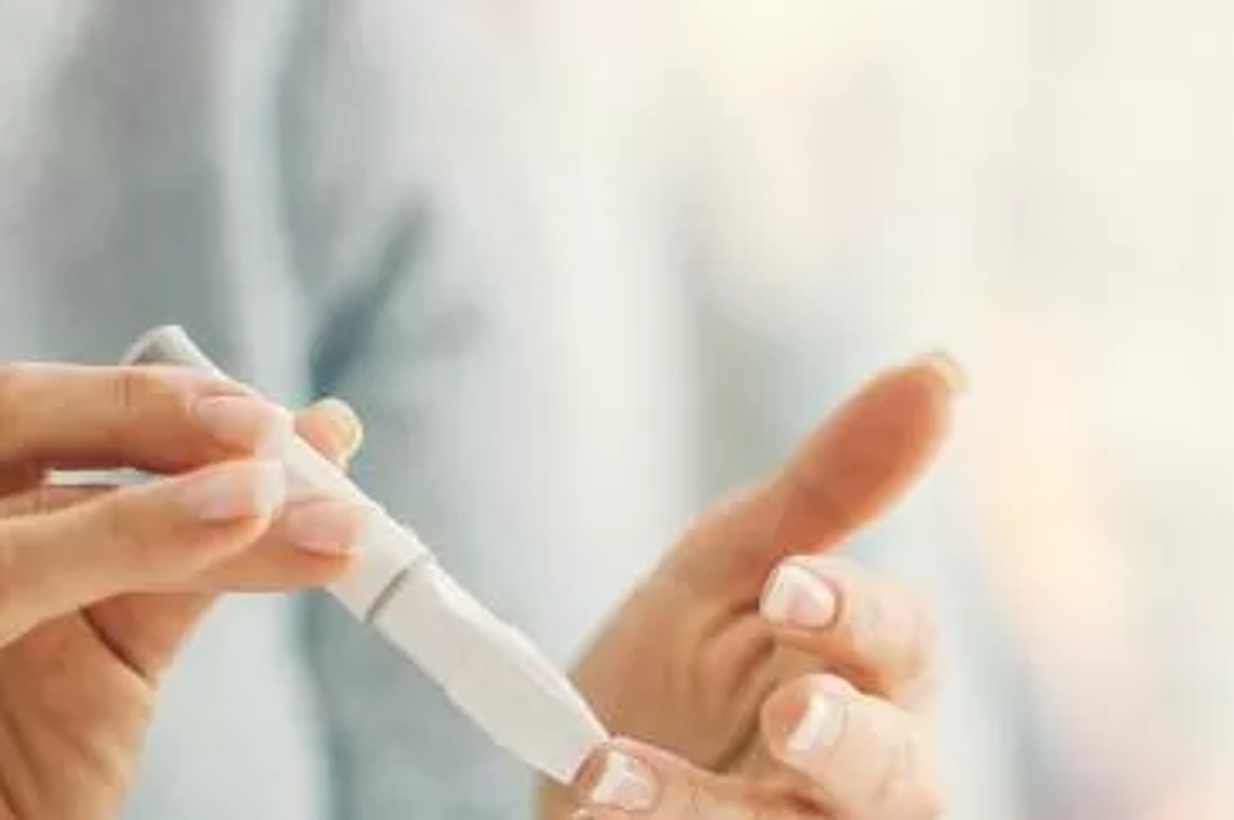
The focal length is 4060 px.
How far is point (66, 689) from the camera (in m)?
0.750
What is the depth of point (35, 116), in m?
0.936
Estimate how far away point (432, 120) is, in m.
0.973
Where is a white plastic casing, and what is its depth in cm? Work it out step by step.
Pixel: (432, 611)
Opposite edges: (154, 330), (581, 767)
Apparent size = sqrt((581 - 154)^2 + (767 - 330)^2) = 611 px
True size ≈ 10.4 cm
Depth = focal length * true size / apparent size = 4060 * 10.4 / 611 = 69.1 cm
